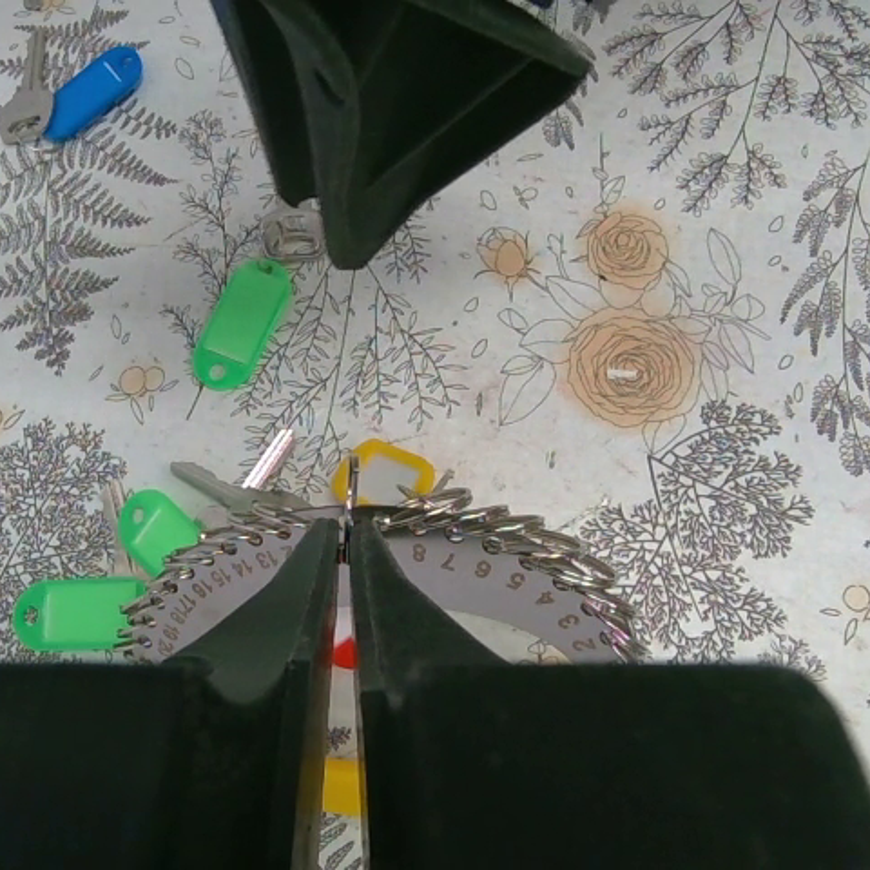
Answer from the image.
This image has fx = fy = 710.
Question: If the green tag seen at [247, 316] is tapped gently on its left side as the camera sees it, so it shifts a bit, are the blue-tagged key seen at [106, 82] and the green tag seen at [247, 316] closer together or further apart afterwards?
Answer: further apart

Question: As a shutter curtain closes across the frame starting from the right, which is hidden last, the blue-tagged key seen at [106, 82] or the green tag seen at [247, 316]?
Answer: the blue-tagged key

Question: Printing this photo line by line beginning at the top, would the green tag seen at [247, 316] start printing earlier than the green-tagged key seen at [158, 530]?
Answer: yes

